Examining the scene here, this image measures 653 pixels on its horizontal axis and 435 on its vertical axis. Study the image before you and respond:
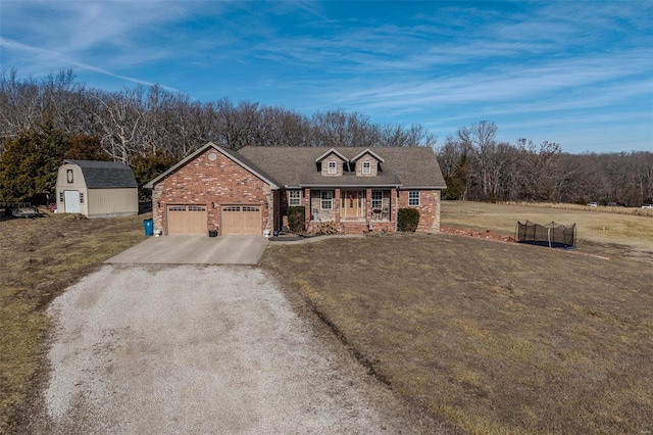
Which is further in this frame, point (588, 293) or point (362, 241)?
point (362, 241)

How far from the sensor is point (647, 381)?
29.8 feet

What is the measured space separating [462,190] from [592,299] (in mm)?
63910

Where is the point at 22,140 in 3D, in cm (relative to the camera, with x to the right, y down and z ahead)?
(-2851, -724, 3662)

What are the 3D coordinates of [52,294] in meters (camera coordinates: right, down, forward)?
(-9.68, 2.72, 13.78)

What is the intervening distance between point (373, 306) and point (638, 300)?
11.1 meters

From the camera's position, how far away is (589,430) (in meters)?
7.11

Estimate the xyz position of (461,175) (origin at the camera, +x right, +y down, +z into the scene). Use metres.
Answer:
(27.07, -8.48, 78.06)

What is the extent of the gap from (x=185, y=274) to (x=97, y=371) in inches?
313

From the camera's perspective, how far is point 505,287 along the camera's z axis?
639 inches

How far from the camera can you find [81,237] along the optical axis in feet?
81.7

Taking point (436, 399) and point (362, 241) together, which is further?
point (362, 241)

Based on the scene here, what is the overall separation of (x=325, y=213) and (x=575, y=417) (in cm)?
2229

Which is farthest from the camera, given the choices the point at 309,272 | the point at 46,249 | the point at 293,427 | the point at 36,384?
the point at 46,249

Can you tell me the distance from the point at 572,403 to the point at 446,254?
13.5 m

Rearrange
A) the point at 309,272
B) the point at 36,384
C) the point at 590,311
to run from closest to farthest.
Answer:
the point at 36,384
the point at 590,311
the point at 309,272

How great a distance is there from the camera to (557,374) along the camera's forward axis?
30.0ft

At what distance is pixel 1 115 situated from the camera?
190 ft

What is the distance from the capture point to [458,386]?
329 inches

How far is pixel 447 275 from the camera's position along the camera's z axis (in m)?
17.5

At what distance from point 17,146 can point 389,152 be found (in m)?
33.9

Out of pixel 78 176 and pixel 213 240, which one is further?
pixel 78 176

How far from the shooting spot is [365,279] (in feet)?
53.6
